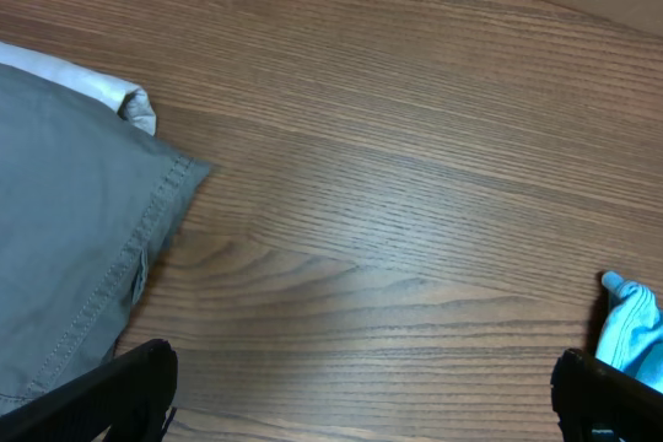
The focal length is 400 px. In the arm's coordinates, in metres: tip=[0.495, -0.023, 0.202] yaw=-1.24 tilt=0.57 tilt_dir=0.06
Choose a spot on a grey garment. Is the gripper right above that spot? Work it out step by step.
Grey garment: at (84, 184)
Spot straight below the gripper: (318, 292)
Offset right in the picture ≈ -0.133 m
Offset up in the picture ≈ 0.063 m
Picture right, in the arm's axes = (cos(yaw), sin(yaw)) = (cos(-1.24), sin(-1.24)) = (0.325, -0.946)
Picture up, in the arm's axes = (-sin(yaw), cos(yaw)) = (0.946, 0.325)
Move = offset right × picture right + offset up × picture up = -0.133 × (0.325, -0.946) + 0.063 × (0.946, 0.325) = (0.016, 0.146) m
New position = tip + move = (0.495, -0.023) + (0.016, 0.146) = (0.511, 0.123) m
Distance to move = √(0.016² + 0.146²) = 0.147 m
Lined up (within 0.02 m)? 0.147 ≥ 0.02, so no
